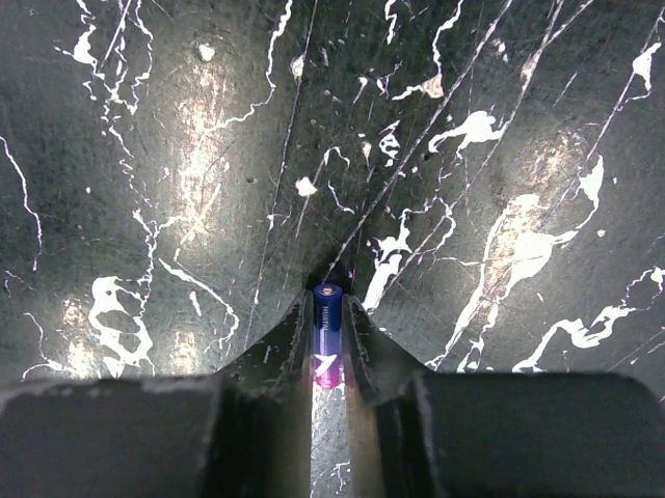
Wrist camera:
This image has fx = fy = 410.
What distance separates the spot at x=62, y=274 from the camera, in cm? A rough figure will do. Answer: 16 cm from the camera.
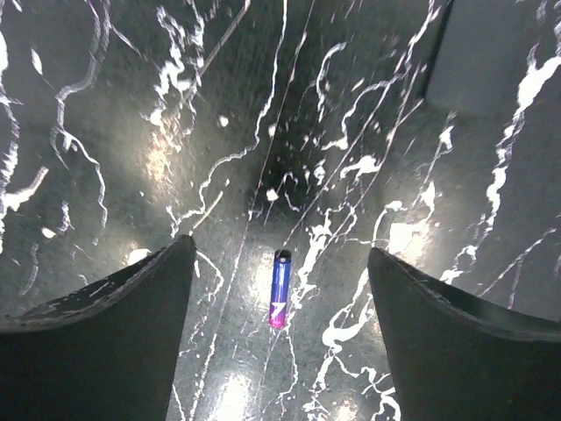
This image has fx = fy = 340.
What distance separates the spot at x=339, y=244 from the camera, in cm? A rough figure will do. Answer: 21 cm from the camera.
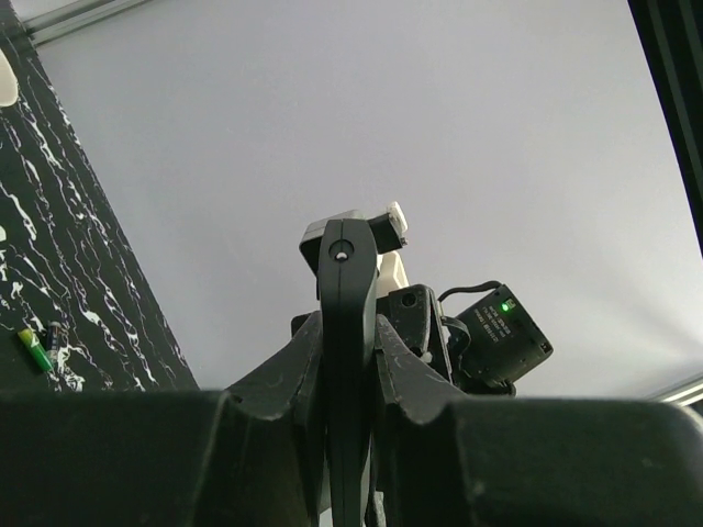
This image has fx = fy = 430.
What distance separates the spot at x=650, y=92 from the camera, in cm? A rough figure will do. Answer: 76 cm from the camera.
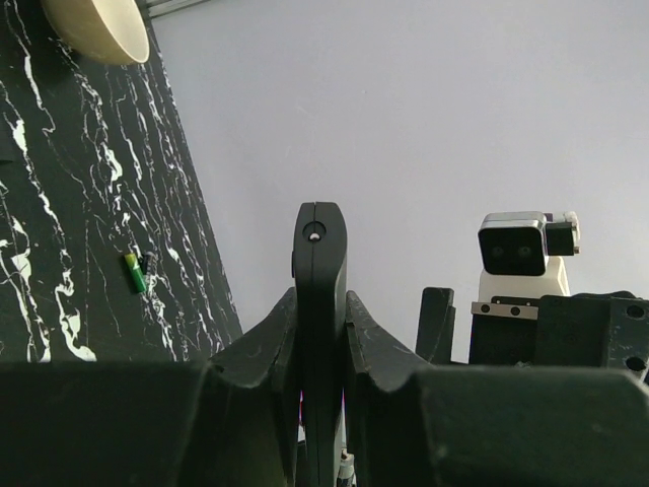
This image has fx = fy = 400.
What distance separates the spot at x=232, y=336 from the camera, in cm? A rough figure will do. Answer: 67 cm from the camera.
